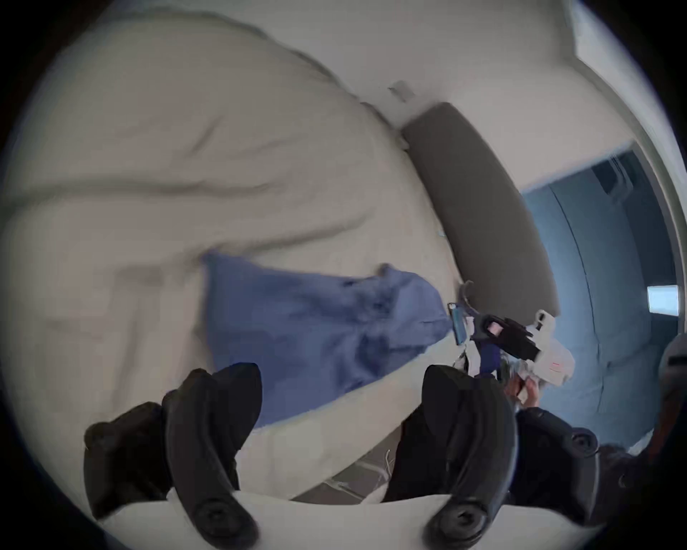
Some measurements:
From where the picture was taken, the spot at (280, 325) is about 8 in away.
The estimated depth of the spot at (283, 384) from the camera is 7 in.
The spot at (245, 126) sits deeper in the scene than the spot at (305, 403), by 2 in.
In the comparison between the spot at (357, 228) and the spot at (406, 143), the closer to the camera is the spot at (357, 228).
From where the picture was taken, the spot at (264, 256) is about 8 in away.
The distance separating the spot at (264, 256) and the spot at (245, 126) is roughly 9 in.
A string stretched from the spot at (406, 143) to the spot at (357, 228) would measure 49 in.
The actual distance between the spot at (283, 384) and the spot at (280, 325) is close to 2 in.
